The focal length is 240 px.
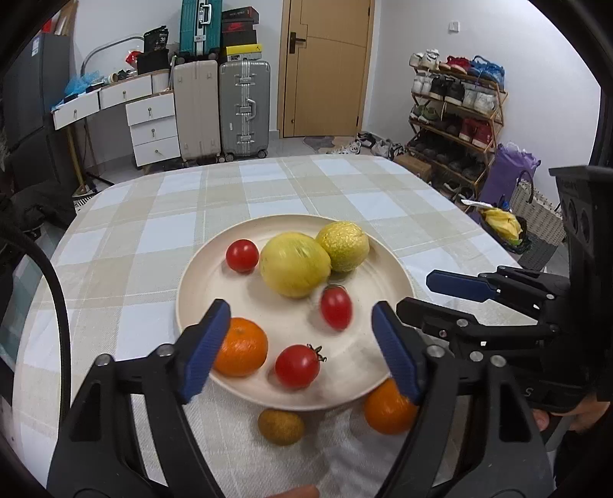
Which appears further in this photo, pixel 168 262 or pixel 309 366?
pixel 168 262

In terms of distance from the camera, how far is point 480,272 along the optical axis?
0.300 metres

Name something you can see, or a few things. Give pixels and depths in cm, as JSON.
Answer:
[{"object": "small brownish fruit", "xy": [281, 426], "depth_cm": 12.7}, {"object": "counter", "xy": [153, 230], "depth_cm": 33.1}, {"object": "stem", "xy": [319, 356], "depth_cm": 18.6}, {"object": "blurred tomato", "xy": [336, 307], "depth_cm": 21.2}, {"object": "orange", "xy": [241, 347], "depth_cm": 16.3}, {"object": "shoe rack", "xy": [456, 126], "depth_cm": 143.1}]

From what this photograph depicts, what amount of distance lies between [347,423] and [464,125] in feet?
6.508

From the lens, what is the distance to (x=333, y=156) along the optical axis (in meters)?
0.625

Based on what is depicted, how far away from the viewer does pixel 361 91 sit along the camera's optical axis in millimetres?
2710

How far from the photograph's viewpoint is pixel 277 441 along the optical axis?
0.396 ft

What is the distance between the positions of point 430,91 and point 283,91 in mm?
1661

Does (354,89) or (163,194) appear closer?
(163,194)

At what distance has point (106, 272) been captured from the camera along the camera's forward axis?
0.821ft

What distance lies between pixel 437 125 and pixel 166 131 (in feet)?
7.704

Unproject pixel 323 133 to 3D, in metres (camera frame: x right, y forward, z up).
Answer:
(0.302, 2.952, 1.453)

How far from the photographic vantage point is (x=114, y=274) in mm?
251

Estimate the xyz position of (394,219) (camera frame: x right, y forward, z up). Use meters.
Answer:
(0.168, 0.398, 0.037)

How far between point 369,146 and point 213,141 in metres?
1.676

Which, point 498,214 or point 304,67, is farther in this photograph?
point 304,67

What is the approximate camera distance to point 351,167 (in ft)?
1.882

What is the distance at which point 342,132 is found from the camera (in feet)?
10.006
